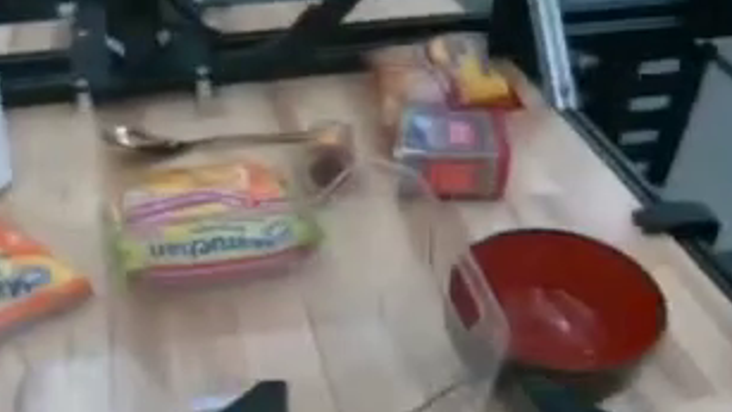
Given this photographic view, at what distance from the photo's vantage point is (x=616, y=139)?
89.2cm

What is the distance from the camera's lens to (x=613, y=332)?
425 mm

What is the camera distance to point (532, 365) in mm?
379

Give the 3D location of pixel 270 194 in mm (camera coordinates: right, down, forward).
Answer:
(-67, -7, 546)

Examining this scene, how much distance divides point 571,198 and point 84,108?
431 mm

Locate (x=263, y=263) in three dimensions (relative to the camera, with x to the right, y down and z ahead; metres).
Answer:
(-0.067, 0.038, 0.497)

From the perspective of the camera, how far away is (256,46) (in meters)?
0.759

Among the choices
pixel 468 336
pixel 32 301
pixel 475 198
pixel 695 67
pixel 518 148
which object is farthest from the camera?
pixel 695 67

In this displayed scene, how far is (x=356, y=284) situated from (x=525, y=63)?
0.374 m

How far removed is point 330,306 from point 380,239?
0.080 meters

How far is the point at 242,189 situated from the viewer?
54.4 cm

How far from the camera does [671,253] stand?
0.557 metres

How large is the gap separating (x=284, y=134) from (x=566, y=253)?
0.301 m

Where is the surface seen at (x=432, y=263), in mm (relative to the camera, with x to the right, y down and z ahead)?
(46, 41, 539)

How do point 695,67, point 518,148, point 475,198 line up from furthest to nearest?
1. point 695,67
2. point 518,148
3. point 475,198

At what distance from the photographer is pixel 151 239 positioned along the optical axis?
47.8 cm

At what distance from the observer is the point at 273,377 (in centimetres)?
44.7

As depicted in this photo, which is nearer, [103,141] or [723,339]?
[723,339]

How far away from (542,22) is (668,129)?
25.6 cm

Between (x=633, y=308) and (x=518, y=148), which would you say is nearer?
(x=633, y=308)

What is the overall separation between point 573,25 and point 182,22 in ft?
1.315

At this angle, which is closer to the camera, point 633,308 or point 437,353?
point 633,308

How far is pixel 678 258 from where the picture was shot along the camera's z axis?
0.552 metres
